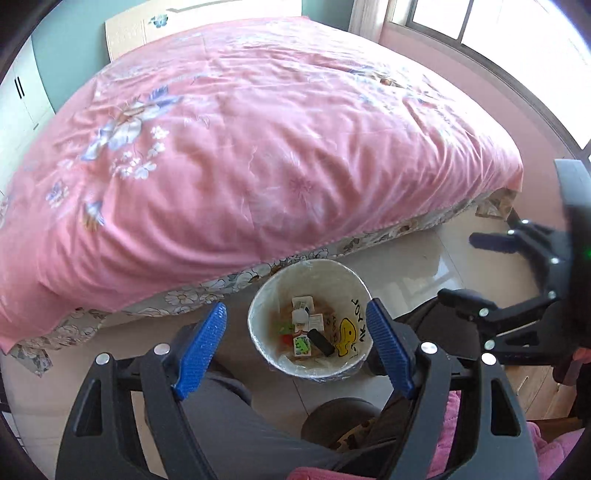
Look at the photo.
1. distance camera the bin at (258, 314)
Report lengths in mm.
Looks like 451 millimetres.
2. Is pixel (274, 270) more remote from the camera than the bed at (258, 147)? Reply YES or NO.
YES.
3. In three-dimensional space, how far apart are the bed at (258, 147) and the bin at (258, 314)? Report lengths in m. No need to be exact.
Best guess: 0.33 metres.
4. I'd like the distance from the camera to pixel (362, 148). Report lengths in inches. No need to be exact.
Approximately 12 inches.
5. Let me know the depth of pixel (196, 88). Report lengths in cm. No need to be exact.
36 centimetres or so.
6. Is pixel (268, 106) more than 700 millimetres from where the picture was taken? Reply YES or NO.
NO.
